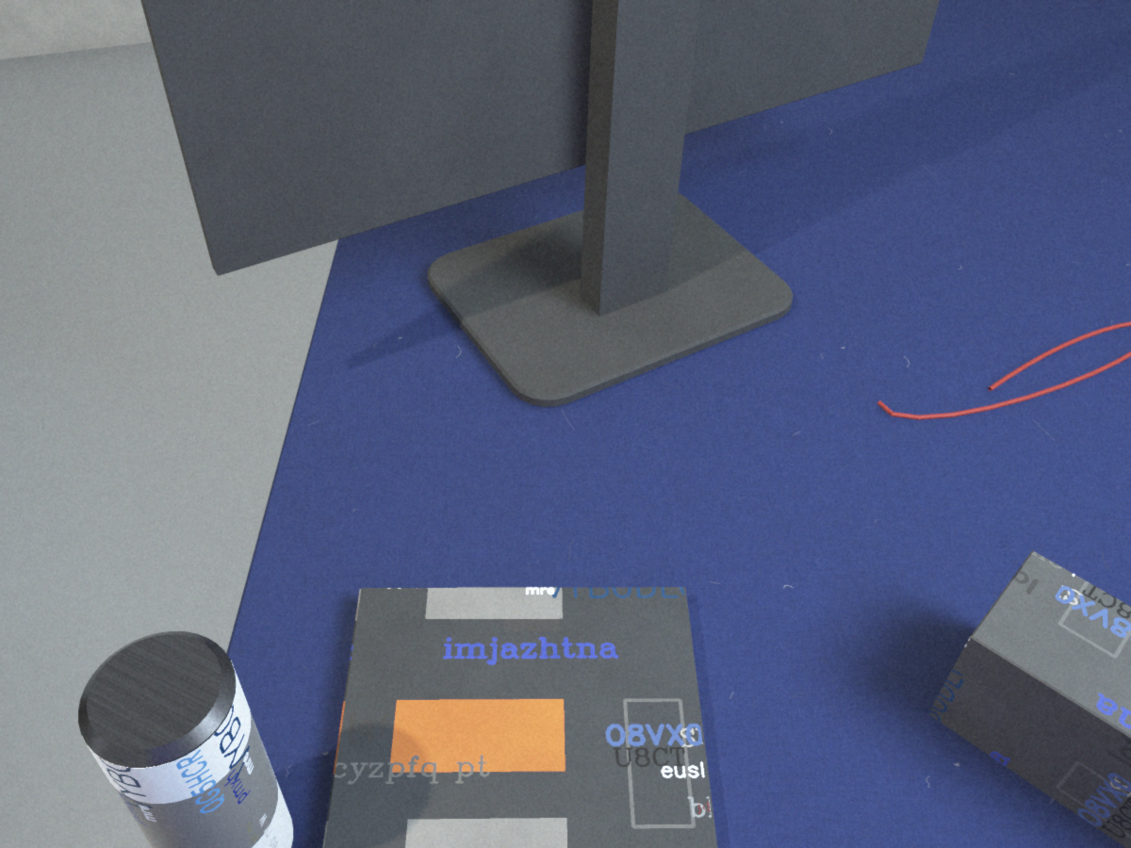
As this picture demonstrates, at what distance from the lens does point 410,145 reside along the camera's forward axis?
0.571 meters

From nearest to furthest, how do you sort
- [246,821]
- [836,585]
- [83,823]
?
1. [246,821]
2. [836,585]
3. [83,823]

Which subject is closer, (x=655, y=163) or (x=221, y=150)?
(x=221, y=150)

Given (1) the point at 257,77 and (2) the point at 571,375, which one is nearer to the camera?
(1) the point at 257,77

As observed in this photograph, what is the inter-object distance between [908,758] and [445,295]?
1.353 ft

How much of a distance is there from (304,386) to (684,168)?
0.376 metres

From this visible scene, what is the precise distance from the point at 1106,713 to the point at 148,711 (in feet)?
1.243

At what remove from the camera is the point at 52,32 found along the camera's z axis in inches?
111.70

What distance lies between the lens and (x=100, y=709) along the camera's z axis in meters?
0.356

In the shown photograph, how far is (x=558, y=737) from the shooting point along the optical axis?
1.588ft

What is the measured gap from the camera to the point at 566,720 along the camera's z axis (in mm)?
490

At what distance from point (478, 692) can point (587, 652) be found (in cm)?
5.7

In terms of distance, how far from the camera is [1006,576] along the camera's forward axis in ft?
1.876

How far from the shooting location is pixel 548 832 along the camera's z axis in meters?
0.452

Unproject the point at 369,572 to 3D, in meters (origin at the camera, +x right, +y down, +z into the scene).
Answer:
(-0.106, 0.080, 0.563)

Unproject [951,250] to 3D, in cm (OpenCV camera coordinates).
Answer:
(29.1, -13.1, 78.4)

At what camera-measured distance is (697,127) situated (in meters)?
0.677

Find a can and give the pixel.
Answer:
[183,745]
